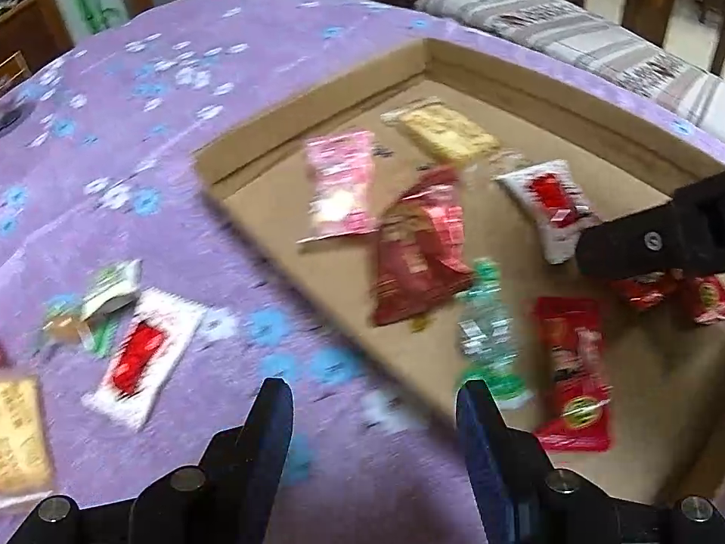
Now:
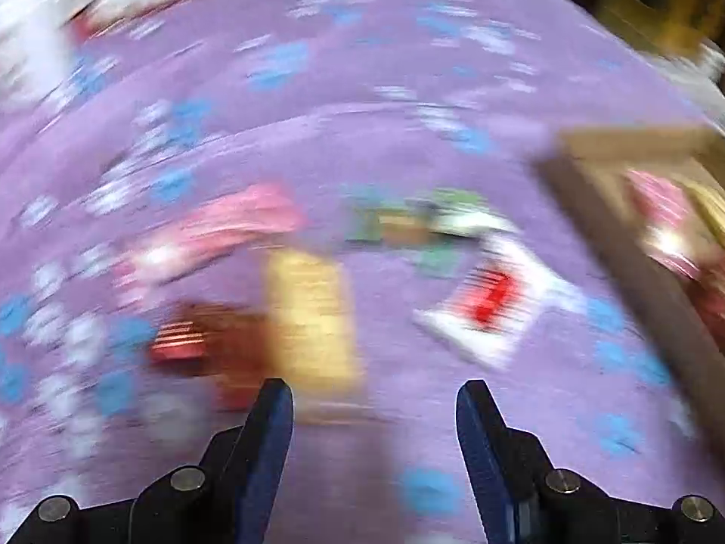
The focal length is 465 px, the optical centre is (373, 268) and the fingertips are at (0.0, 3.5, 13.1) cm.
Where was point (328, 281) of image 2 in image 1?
[22, 396]
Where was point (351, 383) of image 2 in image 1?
[40, 476]
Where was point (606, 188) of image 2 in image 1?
[277, 180]
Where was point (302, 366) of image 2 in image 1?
[7, 472]
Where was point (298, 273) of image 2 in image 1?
[2, 398]
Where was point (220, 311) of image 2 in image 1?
out of view
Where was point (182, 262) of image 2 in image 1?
out of view
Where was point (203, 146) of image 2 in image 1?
out of view
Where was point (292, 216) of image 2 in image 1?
out of view
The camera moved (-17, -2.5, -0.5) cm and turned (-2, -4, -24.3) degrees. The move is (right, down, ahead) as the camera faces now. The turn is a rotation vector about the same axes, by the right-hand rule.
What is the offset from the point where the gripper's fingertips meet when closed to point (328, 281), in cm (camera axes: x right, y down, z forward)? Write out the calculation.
In image 1: (22, 396)
Lens distortion: too large to triangulate
Estimated depth ≈ 21.2 cm
Right of the camera = (x − centre x) × depth ÷ focal length = (328 − 373) × 21.2 ÷ 465 = -2.1 cm
Down from the camera = (y − centre y) × depth ÷ focal length = (281 − 268) × 21.2 ÷ 465 = 0.6 cm
Offset = (right, down, depth) − fingertips = (-2.1, 0.6, 21.2) − (0.0, 3.5, 13.1) = (-2.1, -2.9, 8.1) cm
If I closed now, would that point be between the fingertips? no
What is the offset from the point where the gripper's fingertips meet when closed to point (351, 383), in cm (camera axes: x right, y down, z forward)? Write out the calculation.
In image 1: (40, 476)
Lens distortion: too large to triangulate
Estimated depth ≈ 19.8 cm
Right of the camera = (x − centre x) × depth ÷ focal length = (351 − 373) × 19.8 ÷ 465 = -0.9 cm
Down from the camera = (y − centre y) × depth ÷ focal length = (383 − 268) × 19.8 ÷ 465 = 4.9 cm
Offset = (right, down, depth) − fingertips = (-0.9, 4.9, 19.8) − (0.0, 3.5, 13.1) = (-0.9, 1.4, 6.7) cm
If I closed now, would that point be between the fingertips? no
